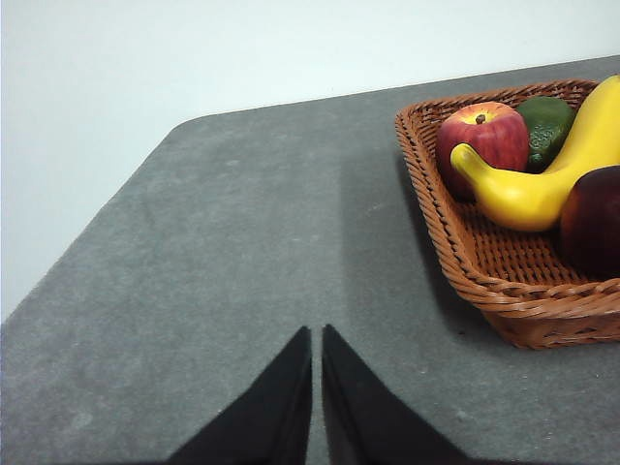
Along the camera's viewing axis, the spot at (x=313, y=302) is 307mm out.
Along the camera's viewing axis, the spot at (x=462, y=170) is 283mm out.
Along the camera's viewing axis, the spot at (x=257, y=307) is 311mm out.
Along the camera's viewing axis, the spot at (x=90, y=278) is 373mm out.
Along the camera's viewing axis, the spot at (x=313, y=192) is 445mm out.
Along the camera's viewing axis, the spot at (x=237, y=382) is 259mm out.
